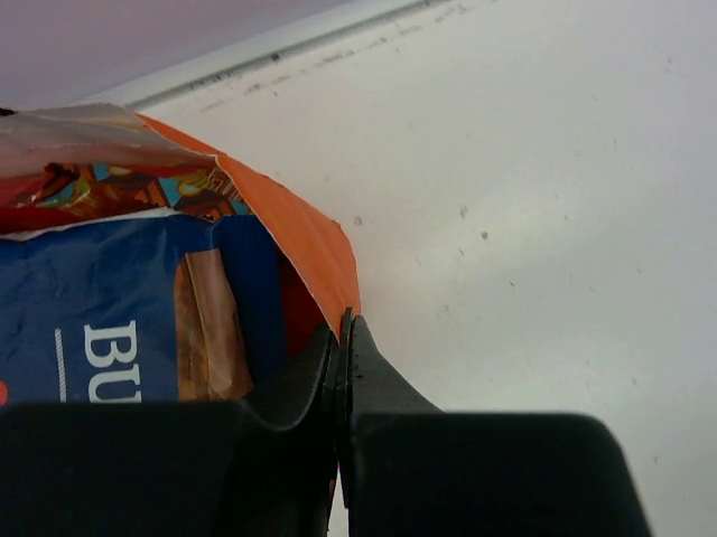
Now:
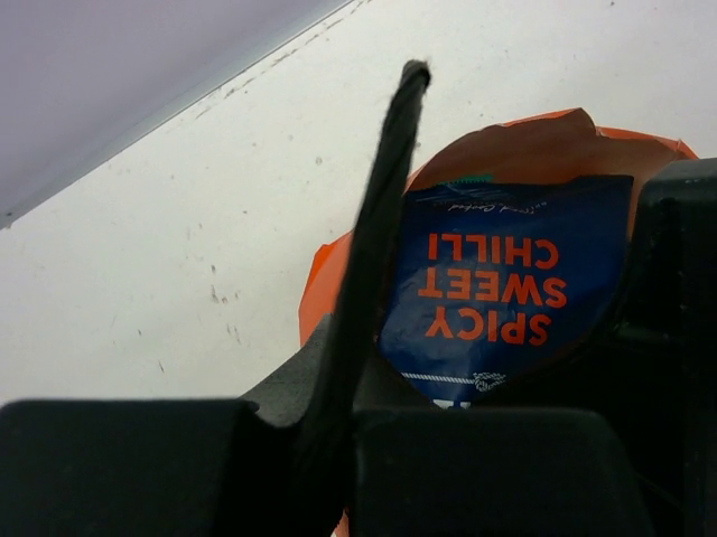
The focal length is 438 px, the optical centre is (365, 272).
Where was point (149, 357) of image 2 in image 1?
hidden
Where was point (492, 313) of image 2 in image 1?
out of view
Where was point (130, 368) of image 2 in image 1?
hidden
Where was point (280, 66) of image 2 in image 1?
[329, 70]
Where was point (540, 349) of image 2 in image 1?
out of view
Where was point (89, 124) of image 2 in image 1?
[42, 80]
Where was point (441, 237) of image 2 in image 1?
out of view
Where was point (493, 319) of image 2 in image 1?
out of view
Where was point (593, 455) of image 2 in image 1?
on the gripper
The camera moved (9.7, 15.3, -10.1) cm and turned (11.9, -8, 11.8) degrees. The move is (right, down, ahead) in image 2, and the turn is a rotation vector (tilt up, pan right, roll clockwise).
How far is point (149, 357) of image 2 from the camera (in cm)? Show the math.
Match in image 1: hidden, so can't triangulate
Depth ≈ 46.4 cm
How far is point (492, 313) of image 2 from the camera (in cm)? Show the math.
Match in image 1: out of view, so can't triangulate
Depth ≈ 17.4 cm
